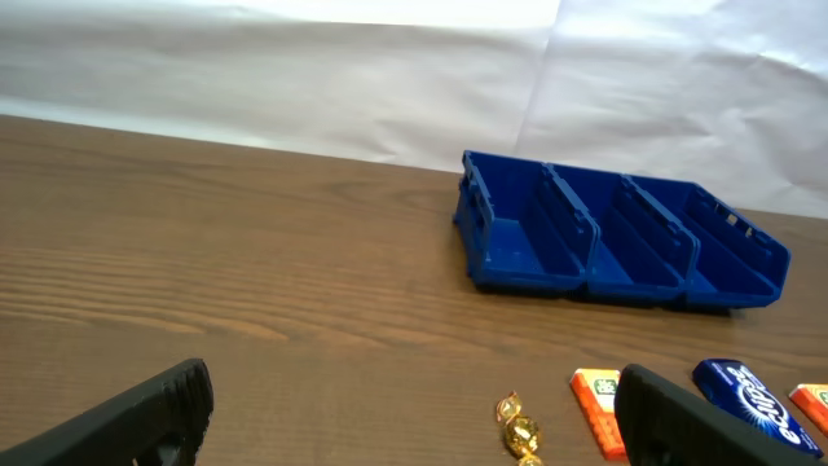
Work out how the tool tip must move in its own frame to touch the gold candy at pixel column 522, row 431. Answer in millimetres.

right: 68 mm, down: 158 mm, forward: 117 mm

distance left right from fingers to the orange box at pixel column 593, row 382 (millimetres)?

right: 129 mm

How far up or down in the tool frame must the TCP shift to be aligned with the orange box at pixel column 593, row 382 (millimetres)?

down: 162 mm

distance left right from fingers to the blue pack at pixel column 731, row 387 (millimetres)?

right: 230 mm

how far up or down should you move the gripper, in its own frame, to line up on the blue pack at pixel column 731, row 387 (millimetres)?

down: 163 mm

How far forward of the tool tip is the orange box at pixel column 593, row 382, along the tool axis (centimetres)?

16.5 cm

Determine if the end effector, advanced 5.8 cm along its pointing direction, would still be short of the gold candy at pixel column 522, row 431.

yes

